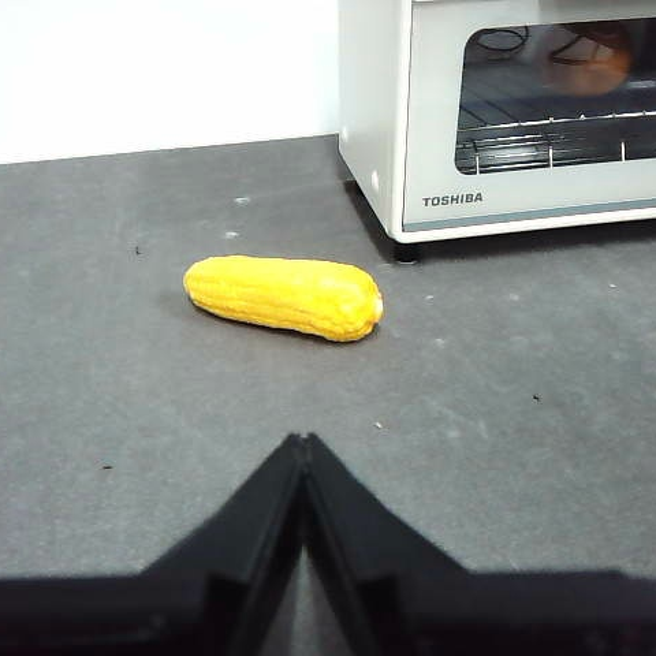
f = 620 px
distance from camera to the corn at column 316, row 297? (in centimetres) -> 35.5 centimetres
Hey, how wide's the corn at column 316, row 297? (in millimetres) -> 41 millimetres
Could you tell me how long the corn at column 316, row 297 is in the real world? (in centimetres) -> 12.8 centimetres
